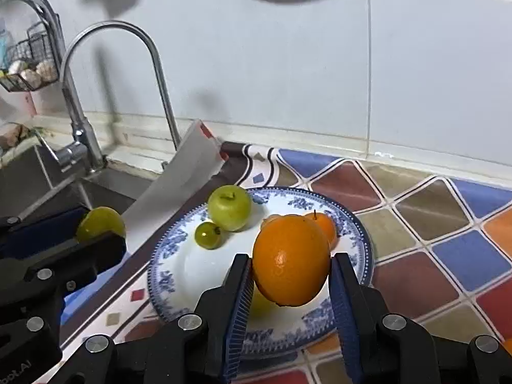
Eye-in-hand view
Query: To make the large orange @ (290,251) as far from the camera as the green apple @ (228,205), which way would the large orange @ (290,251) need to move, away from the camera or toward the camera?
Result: away from the camera
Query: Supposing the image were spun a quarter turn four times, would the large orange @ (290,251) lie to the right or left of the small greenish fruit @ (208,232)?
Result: right
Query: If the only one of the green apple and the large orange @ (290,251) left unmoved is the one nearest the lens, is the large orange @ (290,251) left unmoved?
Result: yes
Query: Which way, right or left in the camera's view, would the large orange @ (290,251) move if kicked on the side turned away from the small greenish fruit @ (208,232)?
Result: left
